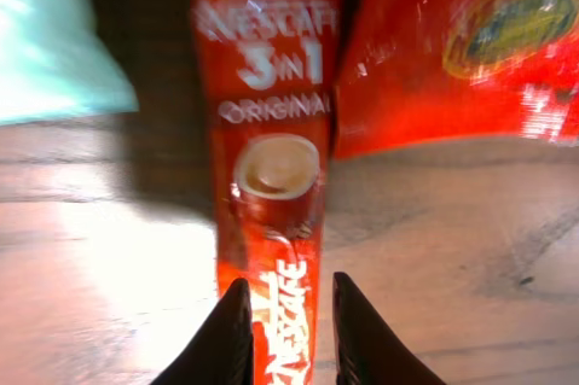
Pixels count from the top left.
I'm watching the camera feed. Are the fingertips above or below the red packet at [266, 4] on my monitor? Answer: below
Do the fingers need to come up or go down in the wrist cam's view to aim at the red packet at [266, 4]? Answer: up
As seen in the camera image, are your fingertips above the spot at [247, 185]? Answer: no
